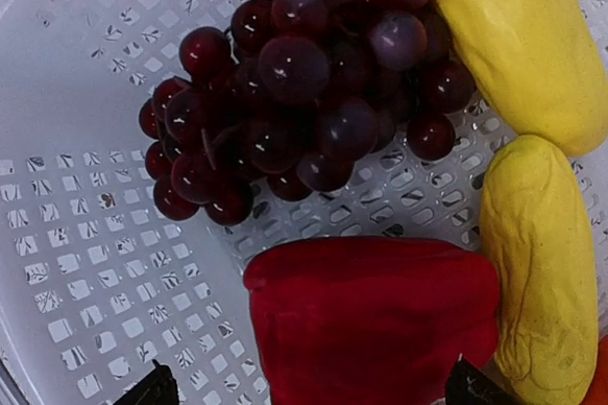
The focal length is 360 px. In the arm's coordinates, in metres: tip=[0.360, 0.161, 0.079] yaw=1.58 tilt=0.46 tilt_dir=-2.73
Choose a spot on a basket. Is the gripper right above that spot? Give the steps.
Basket: pixel (92, 287)
Going straight down, the gripper lands at: (310, 384)
Error right in the image ≈ -0.078 m
Error up in the image ≈ 0.024 m
Image right, in the arm's axes = (cos(yaw), sin(yaw)) = (cos(1.58), sin(1.58)) = (-0.009, 1.000)
Image up, in the arm's axes = (-sin(yaw), cos(yaw)) = (-1.000, -0.009)
Move = error right × image right + error up × image up = -0.078 × (-0.009, 1.000) + 0.024 × (-1.000, -0.009) = (-0.023, -0.078) m
Target = tip + move = (0.360, 0.161) + (-0.023, -0.078) = (0.337, 0.083) m
Length of the move = √((-0.023)² + (-0.078)²) = 0.081 m
Lined up (within 0.02 m)? 0.081 ≥ 0.02, so no
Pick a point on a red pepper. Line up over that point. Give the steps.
Red pepper: pixel (365, 322)
Going straight down, the gripper lands at: (310, 384)
Error right in the image ≈ 0.015 m
Error up in the image ≈ 0.019 m
Image right, in the arm's axes = (cos(yaw), sin(yaw)) = (cos(1.58), sin(1.58)) = (-0.009, 1.000)
Image up, in the arm's axes = (-sin(yaw), cos(yaw)) = (-1.000, -0.009)
Move = error right × image right + error up × image up = 0.015 × (-0.009, 1.000) + 0.019 × (-1.000, -0.009) = (-0.019, 0.015) m
Target = tip + move = (0.360, 0.161) + (-0.019, 0.015) = (0.341, 0.176) m
Length of the move = √((-0.019)² + 0.015²) = 0.024 m
Lined up before moving (within 0.02 m)? 0.024 ≥ 0.02, so no
